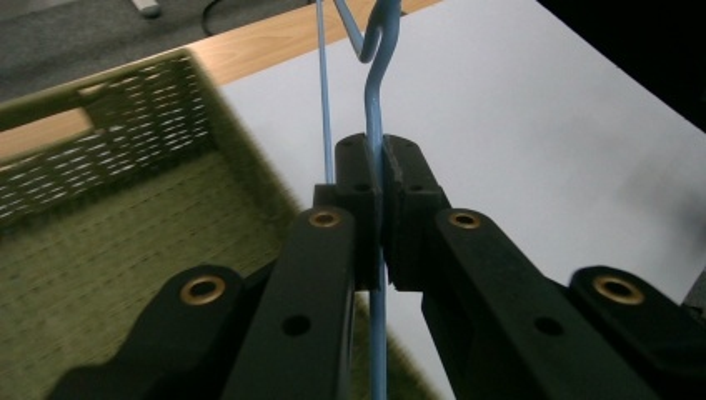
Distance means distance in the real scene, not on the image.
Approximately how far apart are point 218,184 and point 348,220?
296 mm

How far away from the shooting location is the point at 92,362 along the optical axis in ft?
0.859

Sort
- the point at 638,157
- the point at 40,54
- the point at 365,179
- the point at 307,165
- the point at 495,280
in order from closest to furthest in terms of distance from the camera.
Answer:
1. the point at 495,280
2. the point at 365,179
3. the point at 307,165
4. the point at 638,157
5. the point at 40,54

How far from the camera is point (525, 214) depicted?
0.405m

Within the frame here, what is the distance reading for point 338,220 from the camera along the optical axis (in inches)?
3.17

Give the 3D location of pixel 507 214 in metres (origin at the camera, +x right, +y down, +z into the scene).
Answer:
(0.173, 0.017, 0.400)

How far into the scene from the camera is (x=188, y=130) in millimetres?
338

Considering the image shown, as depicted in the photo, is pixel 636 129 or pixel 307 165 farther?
pixel 636 129

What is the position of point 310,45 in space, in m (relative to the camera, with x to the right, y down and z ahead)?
(-0.055, -0.208, 0.488)

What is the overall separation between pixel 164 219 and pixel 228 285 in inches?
11.62

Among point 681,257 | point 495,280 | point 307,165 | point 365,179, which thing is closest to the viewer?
point 495,280

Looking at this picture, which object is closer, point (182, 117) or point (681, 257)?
point (182, 117)

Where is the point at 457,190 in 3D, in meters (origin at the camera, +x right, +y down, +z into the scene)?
(0.118, -0.009, 0.401)

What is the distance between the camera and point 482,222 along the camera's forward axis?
7.9 cm

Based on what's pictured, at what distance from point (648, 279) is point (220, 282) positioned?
49.1 cm

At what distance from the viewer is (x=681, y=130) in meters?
0.529

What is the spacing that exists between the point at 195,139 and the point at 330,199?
301 millimetres

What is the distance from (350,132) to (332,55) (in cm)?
12.3

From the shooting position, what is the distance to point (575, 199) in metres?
0.431

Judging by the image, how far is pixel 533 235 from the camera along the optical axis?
0.394 metres

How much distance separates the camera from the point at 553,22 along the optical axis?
59.9 cm

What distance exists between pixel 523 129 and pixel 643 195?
17.1 cm

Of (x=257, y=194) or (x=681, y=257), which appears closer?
(x=257, y=194)
